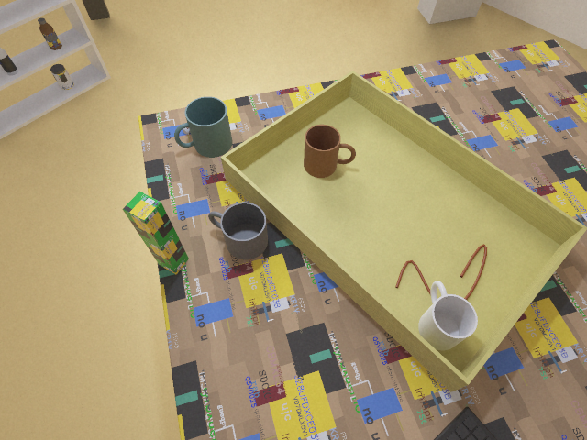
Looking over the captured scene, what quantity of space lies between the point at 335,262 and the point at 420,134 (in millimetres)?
407

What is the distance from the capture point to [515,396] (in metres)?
0.655

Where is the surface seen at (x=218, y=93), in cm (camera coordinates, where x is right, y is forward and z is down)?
(-39.4, 212.0, -67.3)

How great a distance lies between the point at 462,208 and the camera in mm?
843

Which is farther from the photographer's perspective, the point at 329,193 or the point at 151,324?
the point at 151,324

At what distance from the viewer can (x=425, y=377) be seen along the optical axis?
669 mm

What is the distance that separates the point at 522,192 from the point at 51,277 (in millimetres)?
1627

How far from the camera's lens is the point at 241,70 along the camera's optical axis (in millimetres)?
2217

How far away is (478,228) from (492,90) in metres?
0.447

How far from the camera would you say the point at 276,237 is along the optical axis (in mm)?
805

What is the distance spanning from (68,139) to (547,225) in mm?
2000

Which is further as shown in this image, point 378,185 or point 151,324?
point 151,324

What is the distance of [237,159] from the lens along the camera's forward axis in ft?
2.784

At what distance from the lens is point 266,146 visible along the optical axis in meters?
0.896

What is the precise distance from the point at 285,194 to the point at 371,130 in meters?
0.278

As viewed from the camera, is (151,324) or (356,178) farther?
(151,324)

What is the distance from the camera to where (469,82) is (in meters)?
1.054

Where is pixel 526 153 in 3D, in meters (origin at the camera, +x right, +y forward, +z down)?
(0.552, 0.929, -0.157)

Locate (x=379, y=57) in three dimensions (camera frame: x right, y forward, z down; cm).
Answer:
(49.6, 229.3, -94.1)

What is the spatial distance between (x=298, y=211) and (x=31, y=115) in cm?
181.5

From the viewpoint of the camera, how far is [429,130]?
0.880 meters
